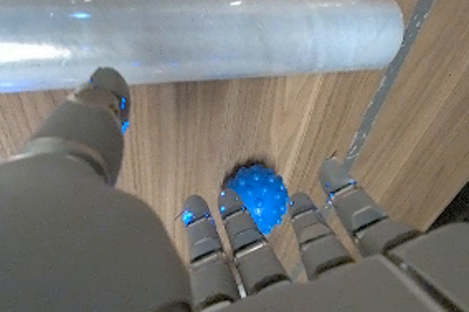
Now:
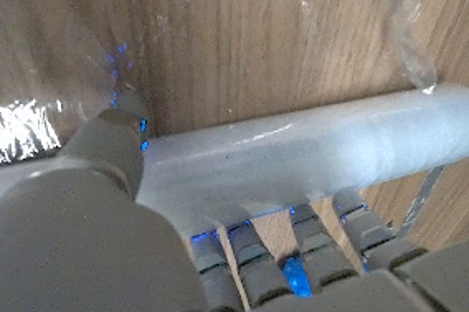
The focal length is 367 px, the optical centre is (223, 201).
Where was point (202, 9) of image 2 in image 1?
out of view
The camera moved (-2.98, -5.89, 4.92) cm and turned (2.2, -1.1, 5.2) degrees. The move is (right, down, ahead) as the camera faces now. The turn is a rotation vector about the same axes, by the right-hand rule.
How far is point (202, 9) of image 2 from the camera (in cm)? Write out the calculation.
Match in image 1: out of view, so can't triangulate
Estimated depth ≈ 14.7 cm
